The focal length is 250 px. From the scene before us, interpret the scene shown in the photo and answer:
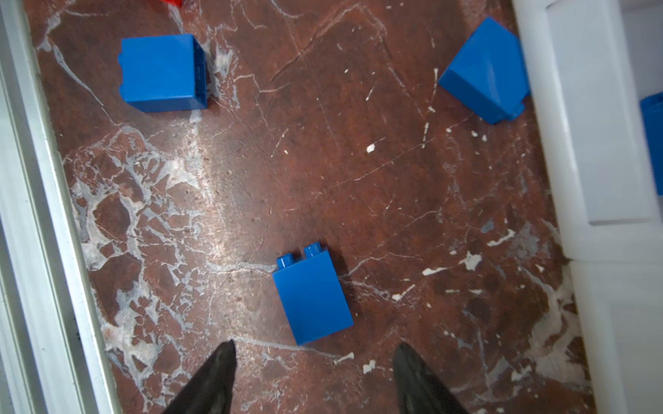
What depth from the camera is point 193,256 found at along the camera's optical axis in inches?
5.65

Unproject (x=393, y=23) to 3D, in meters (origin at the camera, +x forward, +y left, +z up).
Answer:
(0.151, -0.035, 0.099)

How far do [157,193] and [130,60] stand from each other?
0.220ft

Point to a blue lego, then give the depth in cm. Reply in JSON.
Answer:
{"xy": [313, 294], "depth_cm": 13.2}

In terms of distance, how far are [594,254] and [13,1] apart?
330 mm

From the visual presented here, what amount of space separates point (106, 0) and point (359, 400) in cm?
26.5

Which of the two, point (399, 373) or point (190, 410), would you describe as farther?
point (399, 373)

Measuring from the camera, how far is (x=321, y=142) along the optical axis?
0.487 ft

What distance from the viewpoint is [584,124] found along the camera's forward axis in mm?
118

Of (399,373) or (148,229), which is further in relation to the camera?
(148,229)

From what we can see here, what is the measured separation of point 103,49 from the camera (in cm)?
14.0

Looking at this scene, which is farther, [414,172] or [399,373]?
[414,172]

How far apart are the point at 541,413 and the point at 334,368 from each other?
0.394ft

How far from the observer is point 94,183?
0.140 m

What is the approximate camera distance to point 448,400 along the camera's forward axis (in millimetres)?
68

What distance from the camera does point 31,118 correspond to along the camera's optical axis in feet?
0.451

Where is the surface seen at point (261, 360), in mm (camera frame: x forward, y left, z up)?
(146, 42, -84)

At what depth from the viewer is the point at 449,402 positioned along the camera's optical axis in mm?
68
